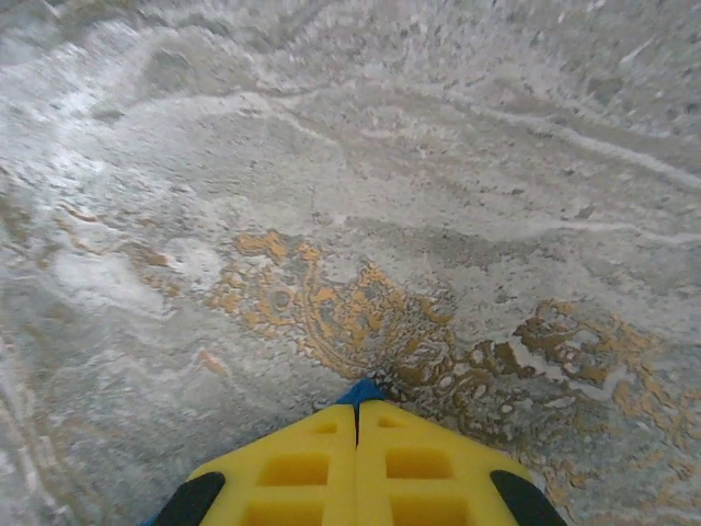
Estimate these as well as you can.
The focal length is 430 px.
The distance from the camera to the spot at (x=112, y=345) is 12 centimetres.
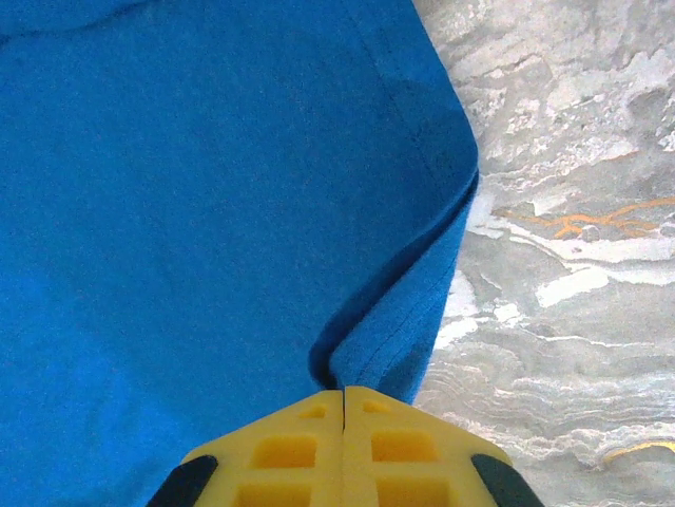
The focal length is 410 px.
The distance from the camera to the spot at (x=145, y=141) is 16 centimetres.
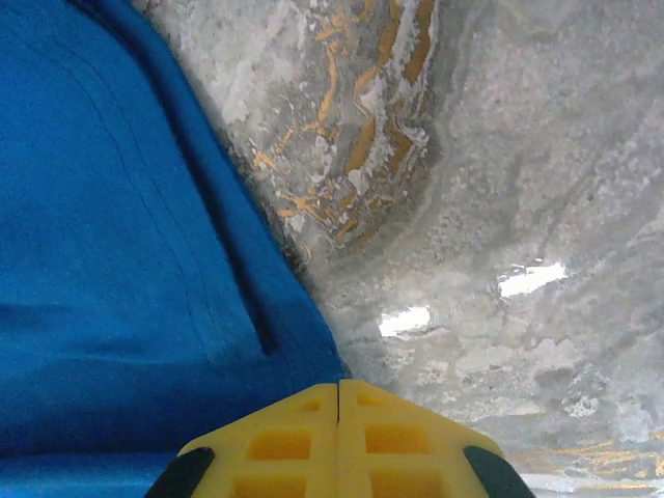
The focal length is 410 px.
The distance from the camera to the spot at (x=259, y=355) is 13 centimetres.
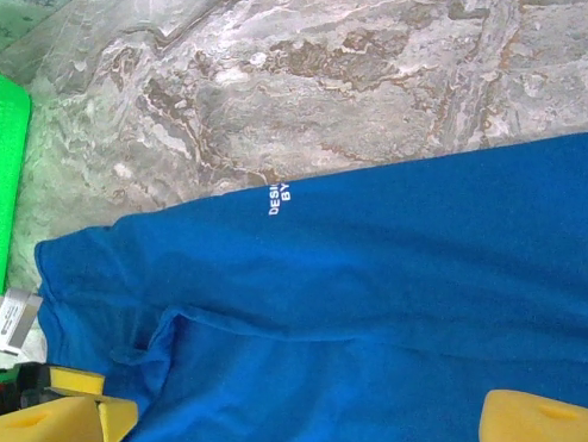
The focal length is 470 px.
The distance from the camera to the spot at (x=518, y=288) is 24 centimetres.
